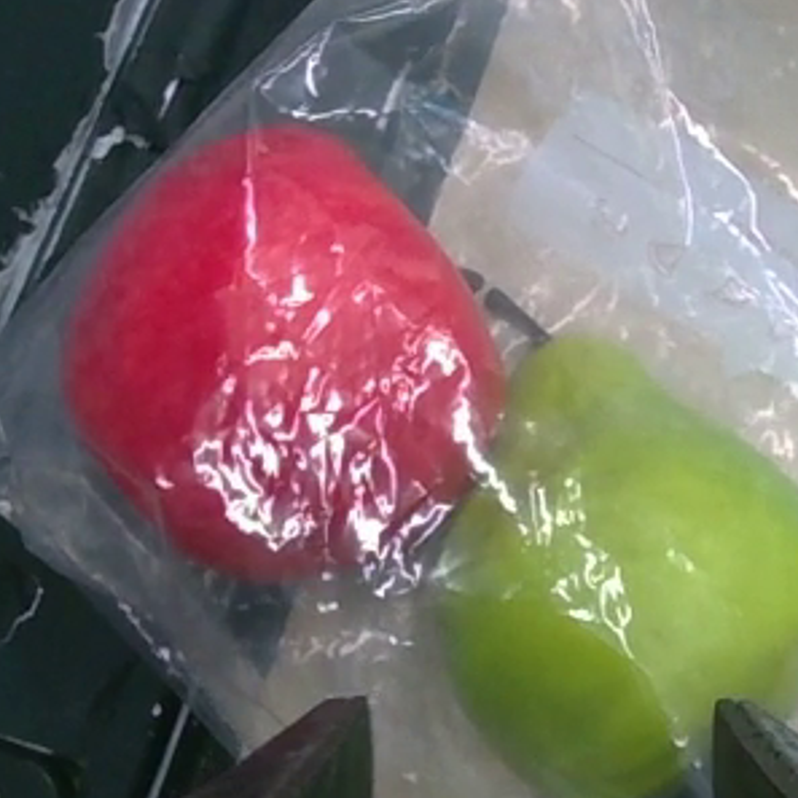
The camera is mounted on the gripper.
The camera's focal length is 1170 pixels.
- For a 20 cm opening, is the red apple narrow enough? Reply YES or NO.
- YES
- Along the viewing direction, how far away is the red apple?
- Approximately 17.8 cm
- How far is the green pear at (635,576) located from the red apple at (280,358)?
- Approximately 6.5 cm
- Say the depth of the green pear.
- Approximately 18.6 cm
